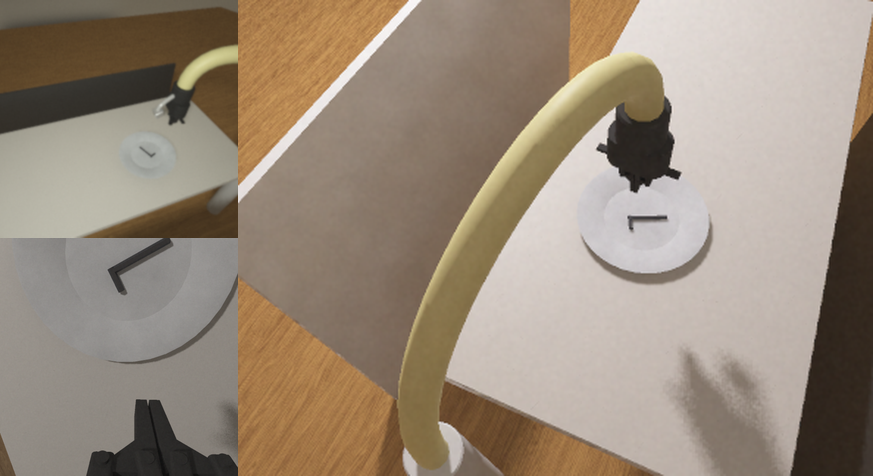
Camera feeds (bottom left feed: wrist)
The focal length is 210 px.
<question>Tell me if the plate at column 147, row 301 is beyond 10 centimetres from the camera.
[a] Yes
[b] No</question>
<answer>[a]</answer>
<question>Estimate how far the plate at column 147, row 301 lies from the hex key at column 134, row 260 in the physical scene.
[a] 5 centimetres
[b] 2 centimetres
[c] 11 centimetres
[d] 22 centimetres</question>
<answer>[a]</answer>
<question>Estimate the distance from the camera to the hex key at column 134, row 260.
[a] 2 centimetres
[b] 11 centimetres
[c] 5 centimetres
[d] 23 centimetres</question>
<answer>[d]</answer>
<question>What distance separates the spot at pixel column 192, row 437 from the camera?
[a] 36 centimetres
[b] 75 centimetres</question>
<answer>[a]</answer>
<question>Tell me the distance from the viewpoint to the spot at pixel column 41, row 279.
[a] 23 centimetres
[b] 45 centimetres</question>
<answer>[a]</answer>
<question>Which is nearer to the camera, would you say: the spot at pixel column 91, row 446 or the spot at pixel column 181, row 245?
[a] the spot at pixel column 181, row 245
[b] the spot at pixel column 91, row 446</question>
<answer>[a]</answer>
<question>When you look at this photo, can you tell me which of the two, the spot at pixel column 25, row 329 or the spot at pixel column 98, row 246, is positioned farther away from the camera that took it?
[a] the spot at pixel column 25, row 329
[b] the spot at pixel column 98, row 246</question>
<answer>[a]</answer>
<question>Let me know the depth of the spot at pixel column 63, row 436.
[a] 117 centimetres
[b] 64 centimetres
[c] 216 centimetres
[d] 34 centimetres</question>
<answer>[d]</answer>
